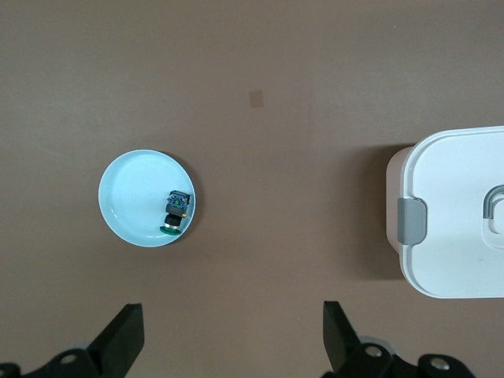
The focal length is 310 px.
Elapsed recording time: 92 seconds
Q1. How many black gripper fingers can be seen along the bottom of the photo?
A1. Two fingers.

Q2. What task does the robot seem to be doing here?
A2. It seems to be a pick-and-place task involving the small dark object on the dish, though the exact goal isn't clear.

Q3. how wide the blue dish at (118, 198) is? Use inches. Answer in a sentence.
A3. I'd estimate 7.2 inches.

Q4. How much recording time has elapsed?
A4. The elapsed recording time is 92 seconds.

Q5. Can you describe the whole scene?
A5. A plain brown surface is seen from above, with a light blue round dish on the left holding a small dark object with a green part. On the right is a container with a white lid, a grey latch and a grey handle, partly cut off by the edge of the photo. Black gripper parts reach in from the bottom.

